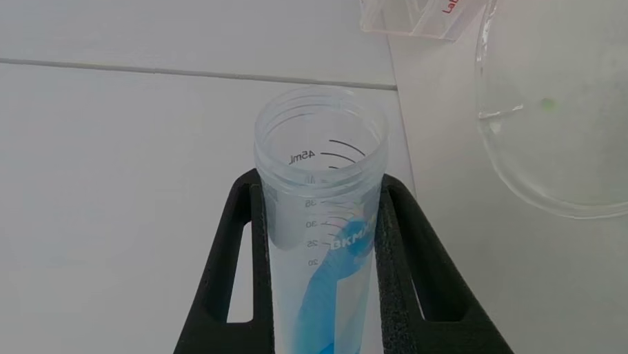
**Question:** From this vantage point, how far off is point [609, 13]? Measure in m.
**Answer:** approx. 0.240 m

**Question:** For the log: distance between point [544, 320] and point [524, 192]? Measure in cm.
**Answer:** approx. 8.0 cm

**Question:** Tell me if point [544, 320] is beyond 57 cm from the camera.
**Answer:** no

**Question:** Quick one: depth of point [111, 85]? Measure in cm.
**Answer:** approx. 37.4 cm

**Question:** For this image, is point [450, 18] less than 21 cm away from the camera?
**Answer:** no

